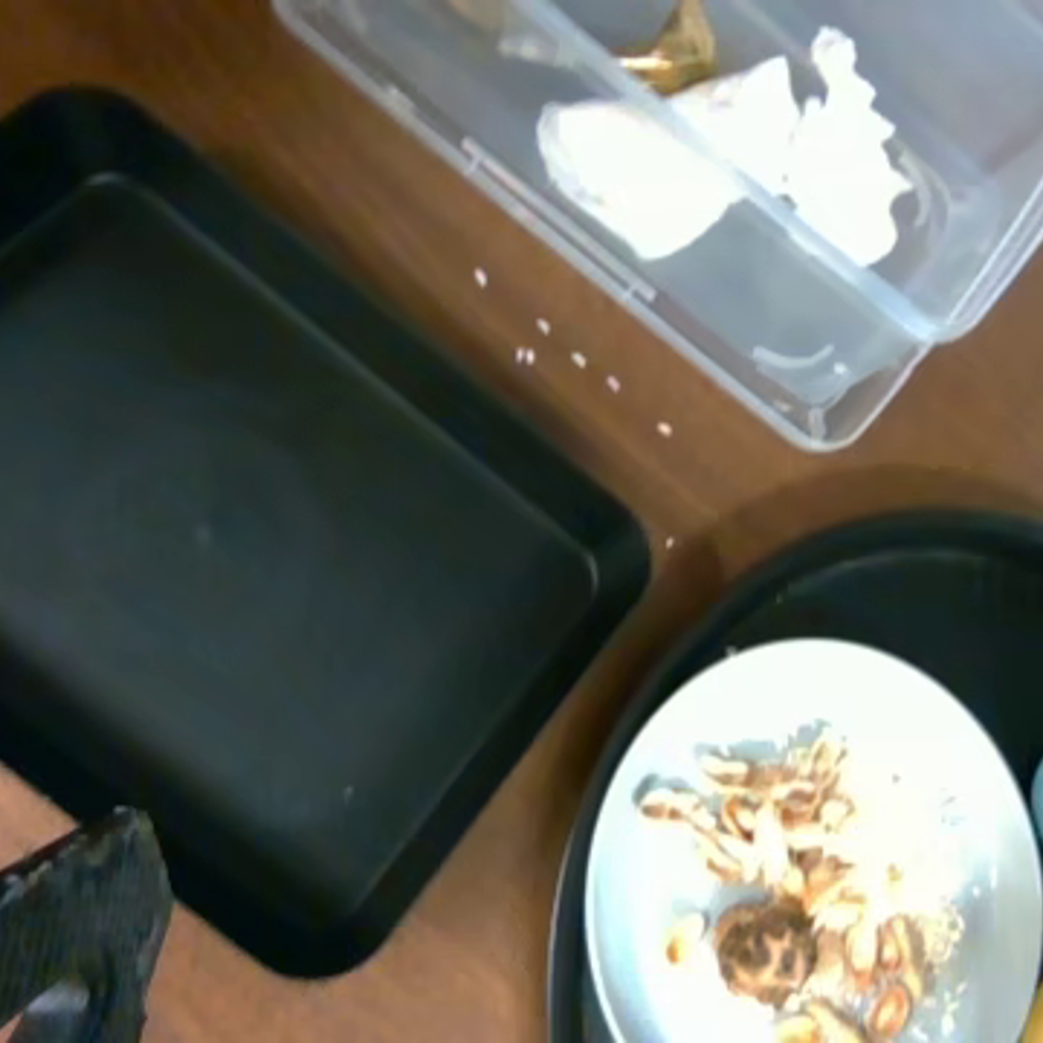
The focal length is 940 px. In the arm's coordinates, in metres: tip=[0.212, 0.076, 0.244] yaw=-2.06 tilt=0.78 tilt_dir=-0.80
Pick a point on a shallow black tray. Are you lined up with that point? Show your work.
Shallow black tray: at (99, 465)
Spot straight below the gripper: (417, 807)
Gap right in the picture ≈ -0.118 m
Gap up in the picture ≈ 0.115 m
Picture right, in the arm's axes = (cos(yaw), sin(yaw)) = (cos(-2.06), sin(-2.06)) = (-0.470, -0.883)
Picture up, in the arm's axes = (-sin(yaw), cos(yaw)) = (0.883, -0.470)
Move = gap right * picture right + gap up * picture up = -0.118 * (-0.470, -0.883) + 0.115 * (0.883, -0.470) = (0.157, 0.050) m
New position = tip + move = (0.212, 0.076) + (0.157, 0.050) = (0.369, 0.126) m
Length of the move = sqrt(0.157^2 + 0.050^2) = 0.165 m
Lined up (within 0.02 m)? 0.165 >= 0.02, so no
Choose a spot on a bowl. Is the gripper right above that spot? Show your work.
Bowl: at (789, 693)
Spot straight below the gripper: (417, 807)
Gap right in the picture ≈ 0.140 m
Gap up in the picture ≈ 0.043 m
Picture right, in the arm's axes = (cos(yaw), sin(yaw)) = (cos(-2.06), sin(-2.06)) = (-0.470, -0.883)
Picture up, in the arm's axes = (-sin(yaw), cos(yaw)) = (0.883, -0.470)
Move = gap right * picture right + gap up * picture up = 0.140 * (-0.470, -0.883) + 0.043 * (0.883, -0.470) = (-0.028, -0.144) m
New position = tip + move = (0.212, 0.076) + (-0.028, -0.144) = (0.184, -0.068) m
Length of the move = sqrt((-0.028)^2 + (-0.144)^2) = 0.147 m
Lined up (within 0.02 m)? 0.147 >= 0.02, so no
